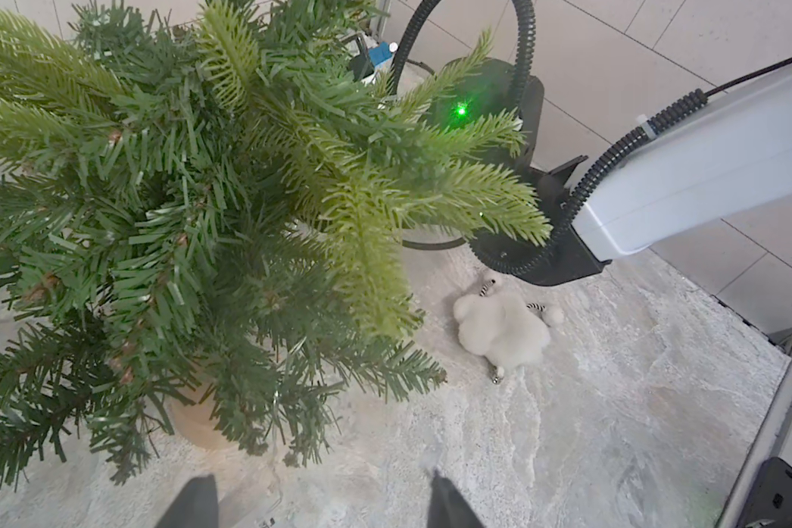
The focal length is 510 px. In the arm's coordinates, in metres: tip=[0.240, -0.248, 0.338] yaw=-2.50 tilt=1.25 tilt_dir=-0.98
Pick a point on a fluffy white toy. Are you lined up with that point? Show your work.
Fluffy white toy: pixel (500, 324)
Where the gripper would land if lowered straight down: below the image
Offset right in the image ≈ 0.224 m
Offset up in the image ≈ 0.238 m
Image right, in the arm's axes = (cos(yaw), sin(yaw)) = (cos(-2.50), sin(-2.50)) = (-0.801, -0.598)
Image up, in the arm's axes = (-sin(yaw), cos(yaw)) = (0.598, -0.801)
Move = offset right * image right + offset up * image up = 0.224 * (-0.801, -0.598) + 0.238 * (0.598, -0.801) = (-0.037, -0.325) m
Goal = tip + move = (0.240, -0.248) + (-0.037, -0.325) = (0.203, -0.573) m
Distance to move = sqrt((-0.037)^2 + (-0.325)^2) = 0.327 m
Lined up (within 0.02 m)? 0.327 >= 0.02, so no
